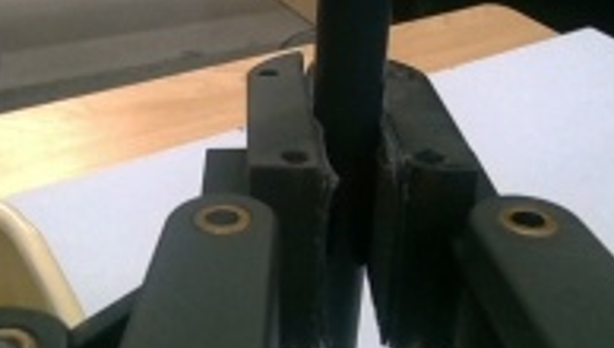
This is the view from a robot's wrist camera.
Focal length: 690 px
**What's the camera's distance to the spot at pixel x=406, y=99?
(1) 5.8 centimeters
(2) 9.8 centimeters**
2

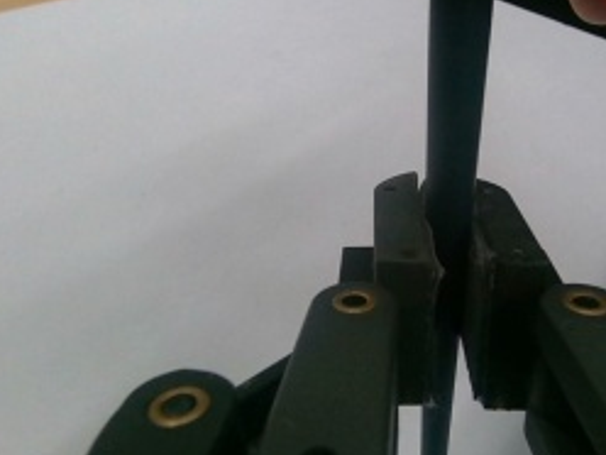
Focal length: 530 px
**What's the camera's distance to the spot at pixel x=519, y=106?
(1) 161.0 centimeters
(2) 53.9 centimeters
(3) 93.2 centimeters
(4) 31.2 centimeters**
4

